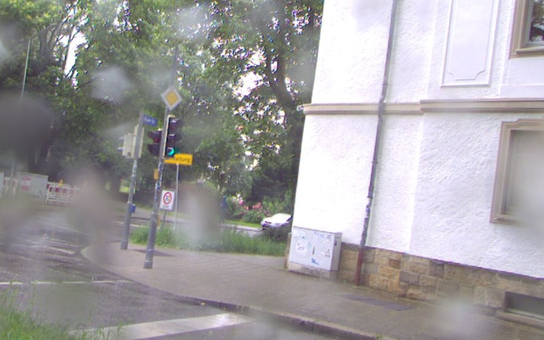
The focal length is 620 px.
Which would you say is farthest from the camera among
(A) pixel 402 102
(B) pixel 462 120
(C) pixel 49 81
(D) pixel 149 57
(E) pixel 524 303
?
(D) pixel 149 57

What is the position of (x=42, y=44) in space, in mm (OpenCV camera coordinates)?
(-14453, -7687, 37369)

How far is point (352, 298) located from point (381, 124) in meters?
3.99

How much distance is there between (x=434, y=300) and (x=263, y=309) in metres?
4.59

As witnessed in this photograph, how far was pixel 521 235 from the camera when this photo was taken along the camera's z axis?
12.1 m

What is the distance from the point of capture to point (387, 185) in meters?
14.0

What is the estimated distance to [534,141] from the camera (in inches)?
503

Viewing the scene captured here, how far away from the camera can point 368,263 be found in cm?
1395

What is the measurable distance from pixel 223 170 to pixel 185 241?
175 ft

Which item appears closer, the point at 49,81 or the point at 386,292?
the point at 386,292

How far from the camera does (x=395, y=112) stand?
14042 mm

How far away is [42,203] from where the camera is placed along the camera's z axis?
31979 millimetres

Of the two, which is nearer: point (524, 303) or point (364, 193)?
point (524, 303)

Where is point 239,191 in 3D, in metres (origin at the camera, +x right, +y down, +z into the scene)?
(-3.48, 2.16, 63.70)

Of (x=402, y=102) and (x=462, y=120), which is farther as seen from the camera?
(x=402, y=102)

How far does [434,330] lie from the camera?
32.5 feet

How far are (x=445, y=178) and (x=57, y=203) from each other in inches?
980

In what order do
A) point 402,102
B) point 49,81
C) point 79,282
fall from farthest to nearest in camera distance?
point 49,81, point 402,102, point 79,282

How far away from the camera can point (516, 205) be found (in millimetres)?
12731

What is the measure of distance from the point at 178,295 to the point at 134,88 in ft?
87.0

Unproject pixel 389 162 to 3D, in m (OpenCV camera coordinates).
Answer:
(2.45, -0.15, 14.05)

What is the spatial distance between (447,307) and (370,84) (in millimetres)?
4956

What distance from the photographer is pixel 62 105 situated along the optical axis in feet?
105
